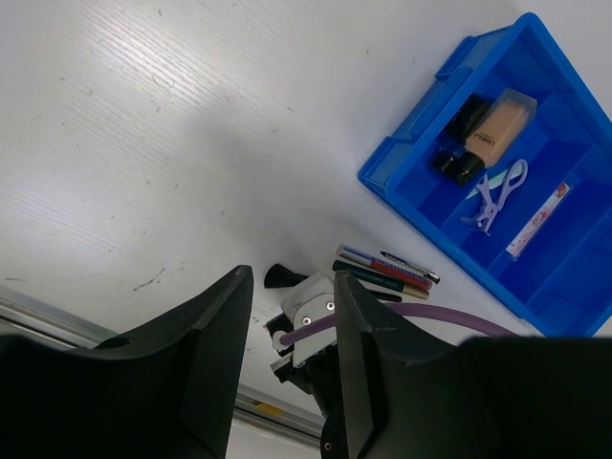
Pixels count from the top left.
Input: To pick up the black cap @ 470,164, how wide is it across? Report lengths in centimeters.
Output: 3.0cm
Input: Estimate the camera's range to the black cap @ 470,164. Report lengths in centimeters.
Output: 36.1cm
